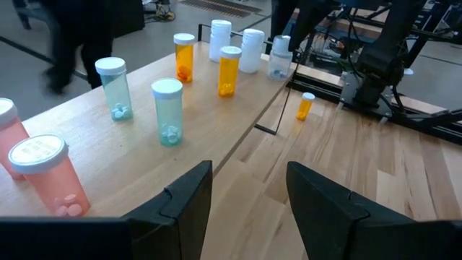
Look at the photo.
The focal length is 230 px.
Which side of the frame, left or right, holds the pink bottle at [37, 156]?
left
If this picture were rotated 90 degrees counterclockwise, which of the small orange bottle at [183, 39] or the pink bottle at [37, 156] would be further left?
the small orange bottle
A caption banner slides in from one edge of the photo. From which edge, bottom or top, must it come to cover the small orange bottle at [183, 39] before the pink bottle at [37, 156]?
top
The gripper is over the pink bottle at [37, 156] and must go to the small orange bottle at [183, 39]. Which way across the image should it move, left or right?
right
